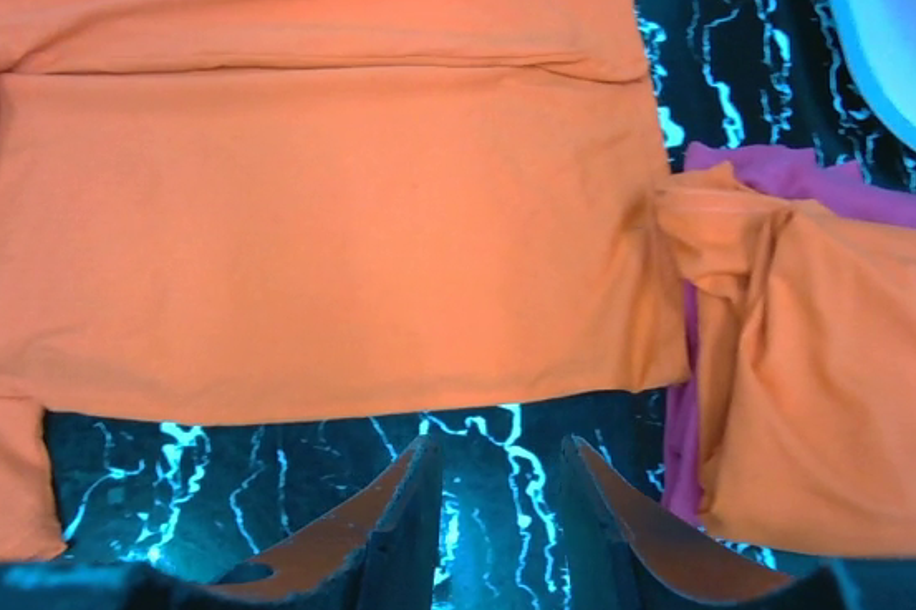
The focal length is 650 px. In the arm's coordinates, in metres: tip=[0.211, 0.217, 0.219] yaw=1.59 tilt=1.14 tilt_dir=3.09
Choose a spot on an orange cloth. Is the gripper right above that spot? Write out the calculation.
Orange cloth: at (272, 193)
Where the gripper would land: (446, 508)
Gap right in the image ≈ -0.104 m
Gap up in the image ≈ 0.175 m
Image right, in the arm's axes = (cos(yaw), sin(yaw)) = (cos(1.59), sin(1.59)) = (-0.019, 1.000)
Image up, in the arm's axes = (-sin(yaw), cos(yaw)) = (-1.000, -0.019)
Move = gap right × image right + gap up × image up = -0.104 × (-0.019, 1.000) + 0.175 × (-1.000, -0.019) = (-0.173, -0.107) m
Target = tip + move = (0.211, 0.217) + (-0.173, -0.107) = (0.038, 0.110) m
Length of the move = √((-0.173)² + (-0.107)²) = 0.203 m
Lined up (within 0.02 m)? 0.203 ≥ 0.02, so no
